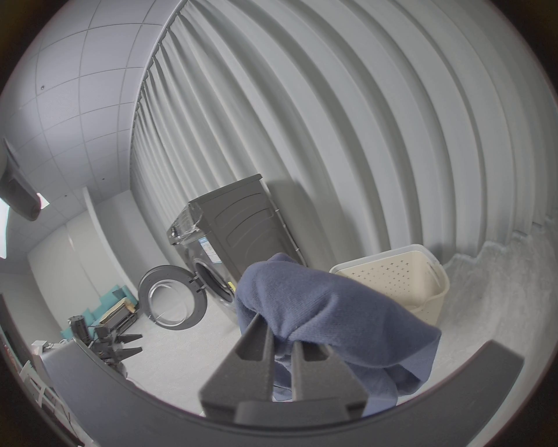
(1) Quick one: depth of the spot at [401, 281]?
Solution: About 49.7 cm.
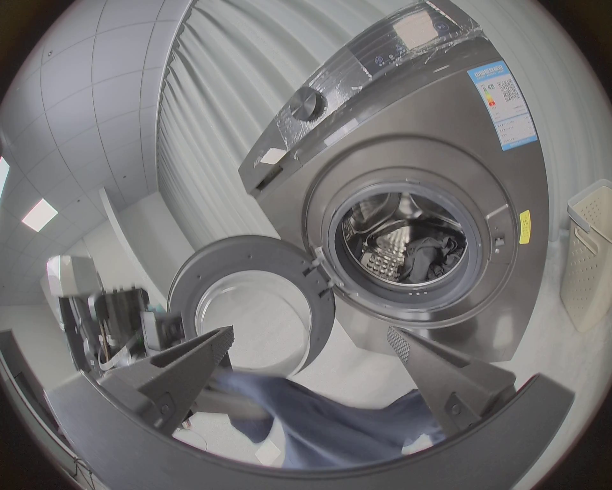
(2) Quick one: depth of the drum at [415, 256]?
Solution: About 46.4 cm.
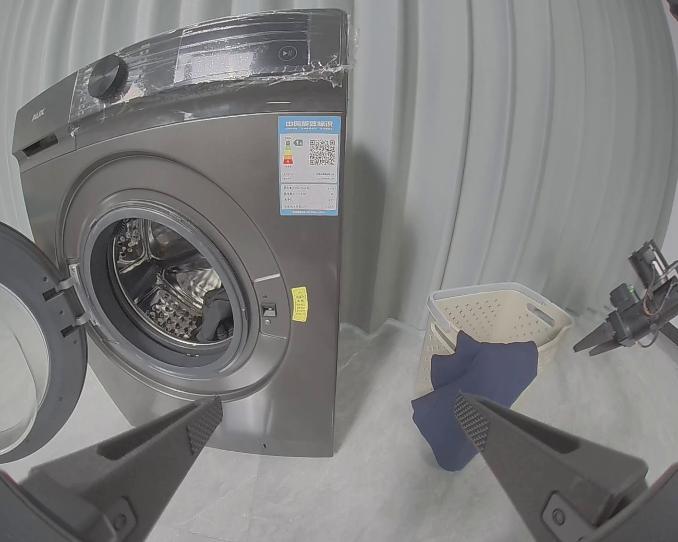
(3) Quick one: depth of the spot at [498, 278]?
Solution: About 96.9 cm.
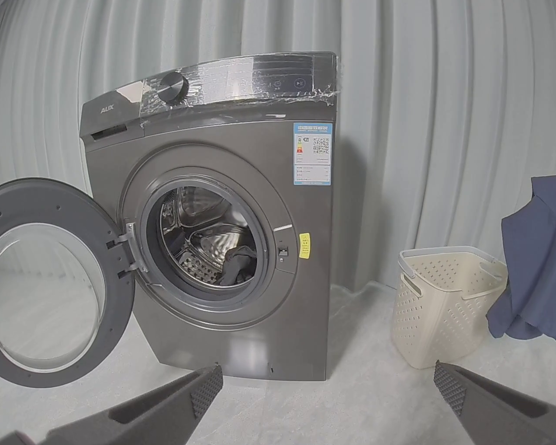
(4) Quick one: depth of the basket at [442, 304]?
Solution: About 46.9 cm.
